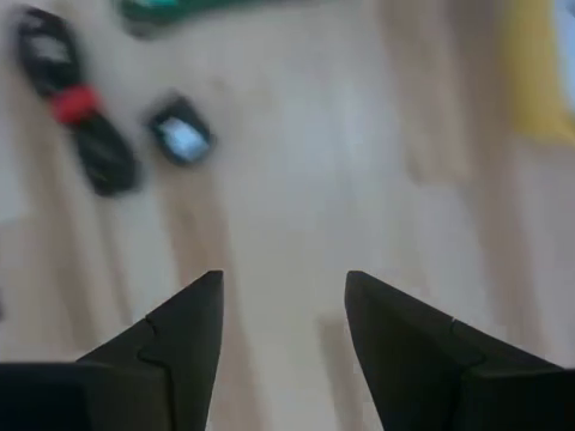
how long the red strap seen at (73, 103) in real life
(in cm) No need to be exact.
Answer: Approx. 3 centimetres
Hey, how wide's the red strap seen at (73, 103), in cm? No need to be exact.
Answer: Approx. 2 centimetres
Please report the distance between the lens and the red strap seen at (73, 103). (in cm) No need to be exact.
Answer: Approx. 23 centimetres
